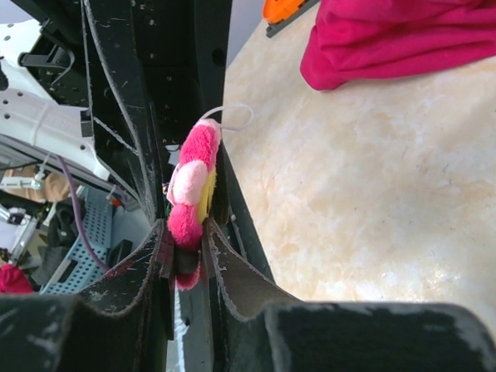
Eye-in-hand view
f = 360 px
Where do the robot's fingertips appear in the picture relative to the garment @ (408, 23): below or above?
below
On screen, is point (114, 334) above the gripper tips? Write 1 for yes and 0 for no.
0
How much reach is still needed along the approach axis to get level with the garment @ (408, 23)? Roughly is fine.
222 mm
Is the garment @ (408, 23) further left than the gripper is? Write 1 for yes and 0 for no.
0
